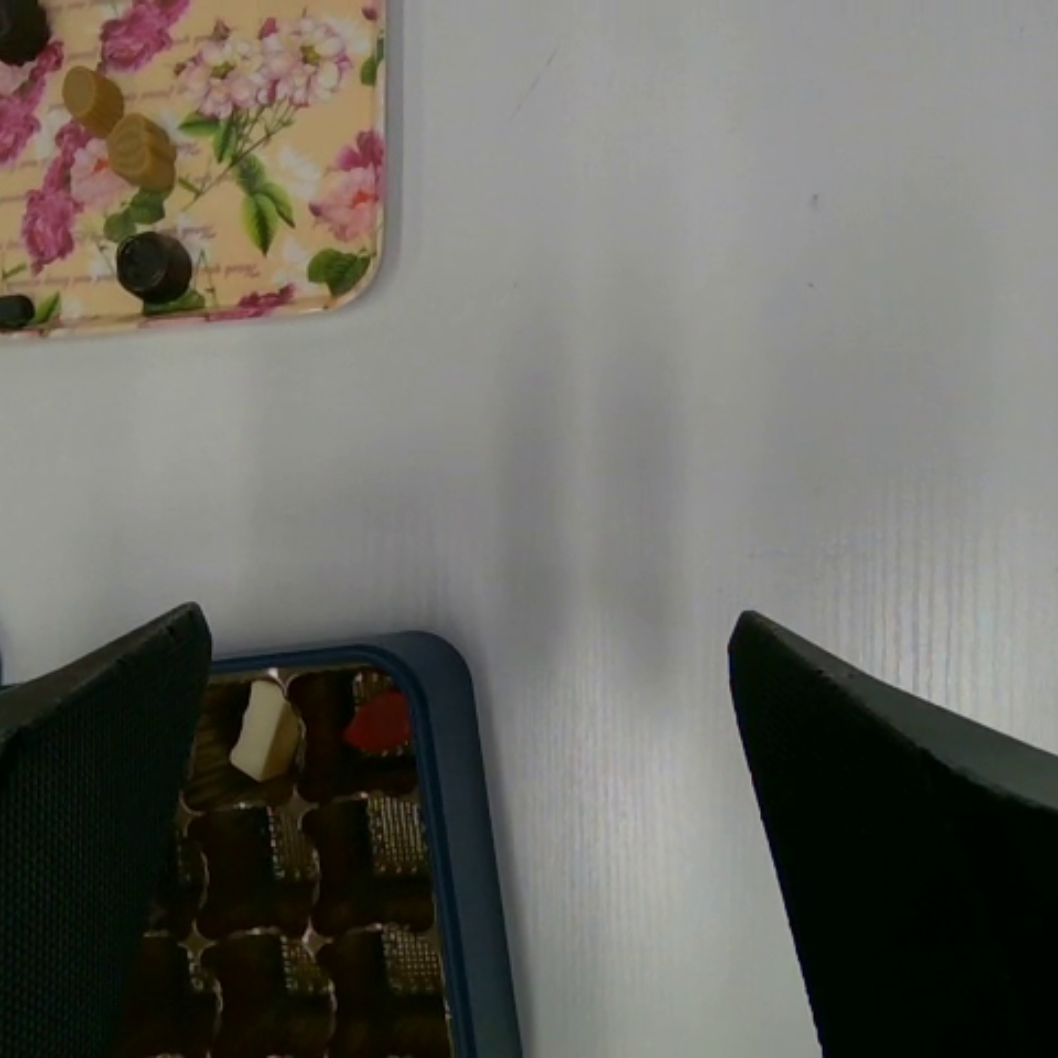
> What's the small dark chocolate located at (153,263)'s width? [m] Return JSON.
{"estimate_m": 0.027}
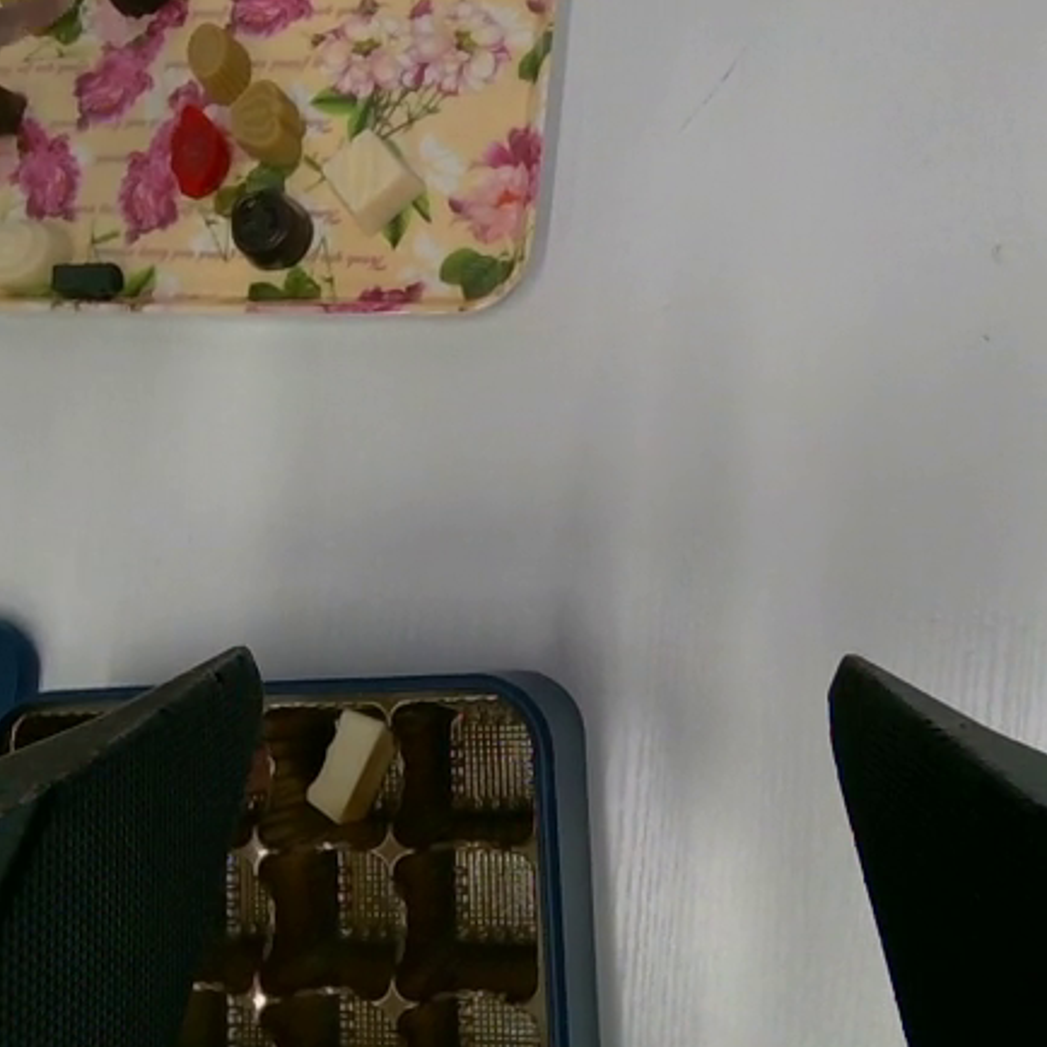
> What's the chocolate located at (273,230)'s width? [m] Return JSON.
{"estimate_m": 0.029}
